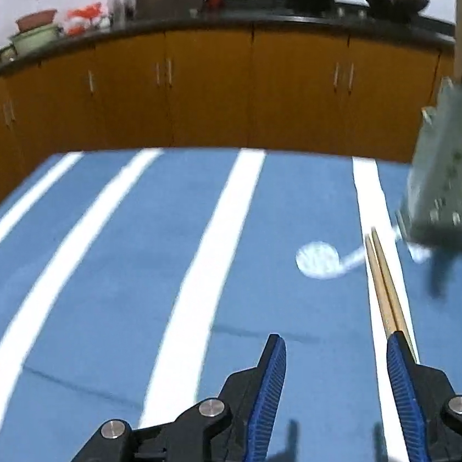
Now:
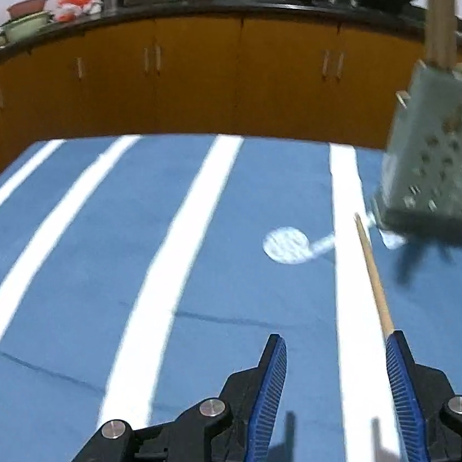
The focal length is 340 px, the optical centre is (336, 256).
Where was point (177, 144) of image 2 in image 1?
[200, 158]
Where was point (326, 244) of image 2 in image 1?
[357, 258]
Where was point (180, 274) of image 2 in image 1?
[214, 289]
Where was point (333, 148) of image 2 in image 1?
[355, 161]
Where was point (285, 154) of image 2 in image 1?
[309, 168]
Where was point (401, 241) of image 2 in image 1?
[428, 254]
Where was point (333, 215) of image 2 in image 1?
[361, 229]
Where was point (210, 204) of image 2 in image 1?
[239, 218]
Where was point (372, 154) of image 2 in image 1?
[394, 168]
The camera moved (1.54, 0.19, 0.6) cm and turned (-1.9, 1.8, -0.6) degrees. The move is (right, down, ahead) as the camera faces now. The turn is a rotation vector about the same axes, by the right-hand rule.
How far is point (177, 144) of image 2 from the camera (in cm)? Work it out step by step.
Same point in image 1: (200, 158)
Lens distortion: too large to triangulate
Depth ~ 34.6 cm
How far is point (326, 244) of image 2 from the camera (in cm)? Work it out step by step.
Same point in image 1: (357, 258)
Lens distortion: small
Corrected for the turn = (357, 258) rotated by (1.9, -1.8, 0.6) degrees = (346, 247)
Disparity in x = 346 - 326 = 20 px
Pixels from centre = 346 - 336 = 10 px
Depth = (focal length * move right - pixels from centre * move ahead) / disparity = (340 * 1.54 - 10 * 0.6) / 20 = (523.6 - 6) / 20 = 517.6 / 20 = 25.9 cm
